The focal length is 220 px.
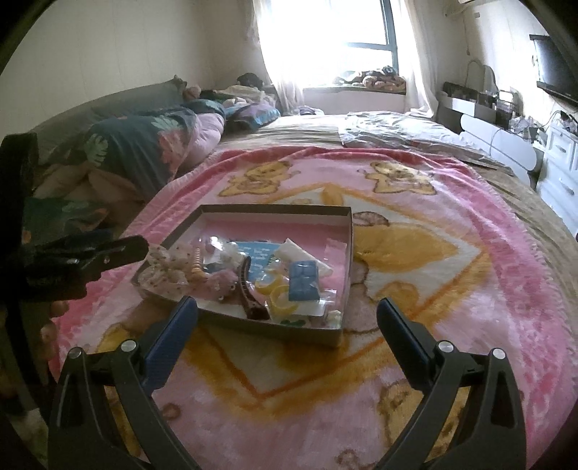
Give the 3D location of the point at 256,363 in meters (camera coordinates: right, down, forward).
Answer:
(-0.031, 0.131, 0.203)

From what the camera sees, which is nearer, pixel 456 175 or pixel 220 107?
pixel 456 175

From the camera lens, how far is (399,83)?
196.8cm

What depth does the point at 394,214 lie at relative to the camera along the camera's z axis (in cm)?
38.7

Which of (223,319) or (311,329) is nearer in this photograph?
(311,329)

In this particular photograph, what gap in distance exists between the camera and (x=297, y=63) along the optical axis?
7.014 feet

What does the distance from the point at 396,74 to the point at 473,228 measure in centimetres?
276.2

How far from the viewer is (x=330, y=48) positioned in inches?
83.87

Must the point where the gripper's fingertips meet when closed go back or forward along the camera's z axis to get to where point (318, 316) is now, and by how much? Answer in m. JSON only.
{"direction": "forward", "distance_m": 0.102}

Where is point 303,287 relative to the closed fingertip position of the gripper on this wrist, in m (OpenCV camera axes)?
(0.015, 0.013, 0.085)

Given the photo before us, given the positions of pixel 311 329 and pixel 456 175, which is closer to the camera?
pixel 311 329

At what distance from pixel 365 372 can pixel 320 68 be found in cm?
322.7

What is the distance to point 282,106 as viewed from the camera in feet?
7.67

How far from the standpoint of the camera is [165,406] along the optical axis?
156 millimetres

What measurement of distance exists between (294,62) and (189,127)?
230.9cm

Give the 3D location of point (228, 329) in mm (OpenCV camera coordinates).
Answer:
(-68, 109, 240)

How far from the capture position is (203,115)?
37.09 inches

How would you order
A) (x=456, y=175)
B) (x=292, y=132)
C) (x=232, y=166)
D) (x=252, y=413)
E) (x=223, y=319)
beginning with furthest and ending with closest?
(x=292, y=132) > (x=232, y=166) > (x=456, y=175) > (x=223, y=319) > (x=252, y=413)

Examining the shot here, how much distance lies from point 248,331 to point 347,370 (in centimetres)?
11.4

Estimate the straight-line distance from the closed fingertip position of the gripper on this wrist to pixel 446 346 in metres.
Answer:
0.09

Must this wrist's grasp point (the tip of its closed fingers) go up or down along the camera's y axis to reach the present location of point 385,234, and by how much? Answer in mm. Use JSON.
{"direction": "up", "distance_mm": 43}

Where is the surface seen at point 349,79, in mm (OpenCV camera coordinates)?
(796, -2020, 2222)

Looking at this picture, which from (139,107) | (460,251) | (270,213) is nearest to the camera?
(460,251)

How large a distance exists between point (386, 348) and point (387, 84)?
2.92m

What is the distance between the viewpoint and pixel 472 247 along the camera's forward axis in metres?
0.28

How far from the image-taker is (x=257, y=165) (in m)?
0.68

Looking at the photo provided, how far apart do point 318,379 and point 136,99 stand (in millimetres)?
2063
